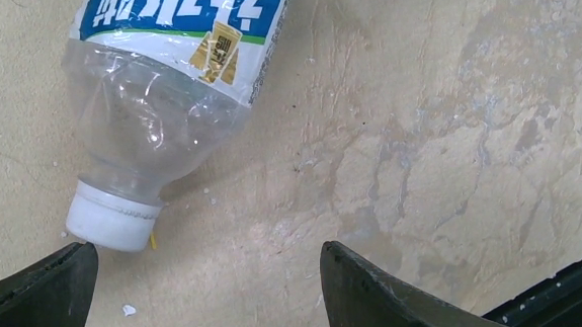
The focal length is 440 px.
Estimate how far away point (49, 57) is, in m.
0.174
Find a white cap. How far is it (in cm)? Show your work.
Position in the image: (110, 221)
Edges: (70, 206), (151, 231)
Size in the image = √((151 - 70)² + (231 - 206)²) = 85 px
Real size ≈ 2.8 cm
Depth = focal length × real size / size in the image = 440 × 2.8 / 85 = 14.5 cm
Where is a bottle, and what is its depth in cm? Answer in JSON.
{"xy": [176, 25], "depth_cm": 12.7}
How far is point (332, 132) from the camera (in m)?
0.218
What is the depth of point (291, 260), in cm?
21.8
